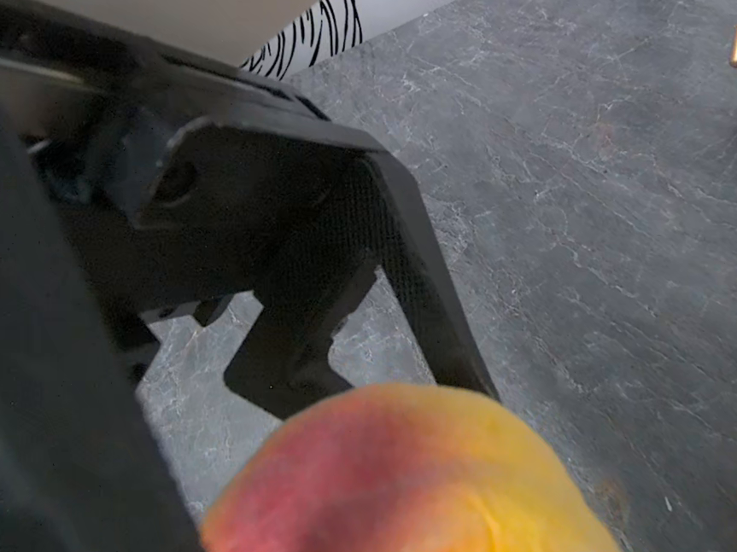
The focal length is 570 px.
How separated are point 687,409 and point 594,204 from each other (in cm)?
14.4

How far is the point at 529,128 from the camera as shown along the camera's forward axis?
43.4 centimetres

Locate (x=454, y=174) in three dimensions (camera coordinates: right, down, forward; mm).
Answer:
(67, -73, 426)

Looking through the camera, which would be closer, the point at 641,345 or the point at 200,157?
the point at 200,157

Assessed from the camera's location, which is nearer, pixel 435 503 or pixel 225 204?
pixel 435 503

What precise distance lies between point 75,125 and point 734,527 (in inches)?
11.01

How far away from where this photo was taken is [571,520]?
68 mm

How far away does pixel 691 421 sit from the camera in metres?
0.269

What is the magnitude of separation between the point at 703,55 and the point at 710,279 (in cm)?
21.6

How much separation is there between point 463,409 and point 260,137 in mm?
54

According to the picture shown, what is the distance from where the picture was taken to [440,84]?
19.88 inches

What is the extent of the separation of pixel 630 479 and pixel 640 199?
0.576ft

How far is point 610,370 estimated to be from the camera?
0.297 meters

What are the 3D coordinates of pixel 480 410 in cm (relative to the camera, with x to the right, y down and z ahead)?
(1.7, 1.8, 8.5)

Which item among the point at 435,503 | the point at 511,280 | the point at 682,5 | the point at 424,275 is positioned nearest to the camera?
the point at 435,503

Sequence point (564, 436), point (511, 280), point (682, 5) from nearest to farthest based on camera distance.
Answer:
point (564, 436) → point (511, 280) → point (682, 5)

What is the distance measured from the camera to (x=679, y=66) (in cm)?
42.4

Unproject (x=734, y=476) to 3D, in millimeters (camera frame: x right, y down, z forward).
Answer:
(169, 85, 249)

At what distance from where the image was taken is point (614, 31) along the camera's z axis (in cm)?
47.6

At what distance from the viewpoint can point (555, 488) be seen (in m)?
0.074

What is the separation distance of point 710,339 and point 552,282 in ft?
0.301

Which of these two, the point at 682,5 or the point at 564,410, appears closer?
the point at 564,410

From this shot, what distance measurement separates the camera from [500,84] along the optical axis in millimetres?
479
